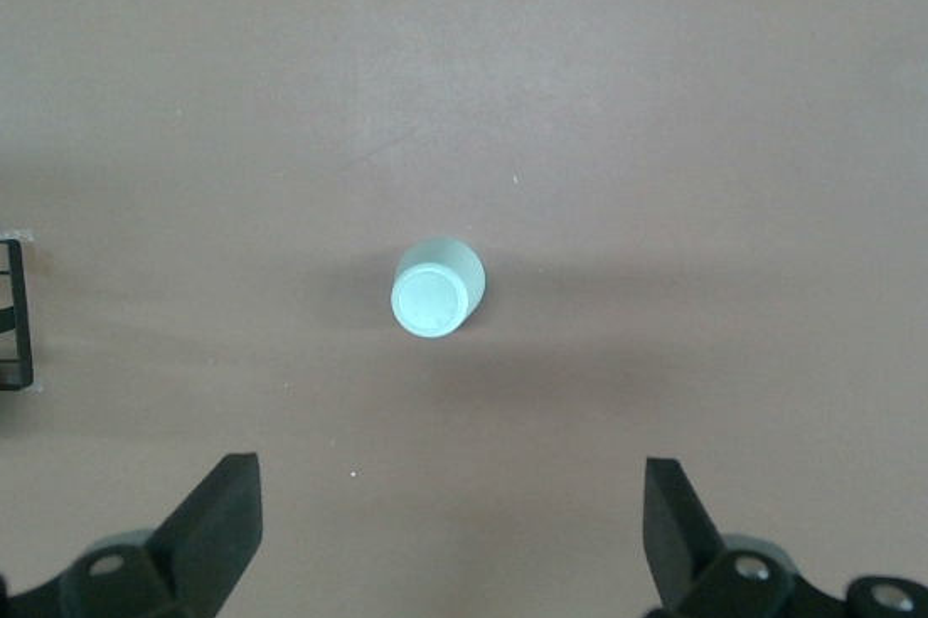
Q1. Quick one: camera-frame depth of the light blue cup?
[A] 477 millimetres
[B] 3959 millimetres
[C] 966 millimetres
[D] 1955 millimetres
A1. [A]

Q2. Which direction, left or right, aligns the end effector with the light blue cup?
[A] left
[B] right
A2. [A]

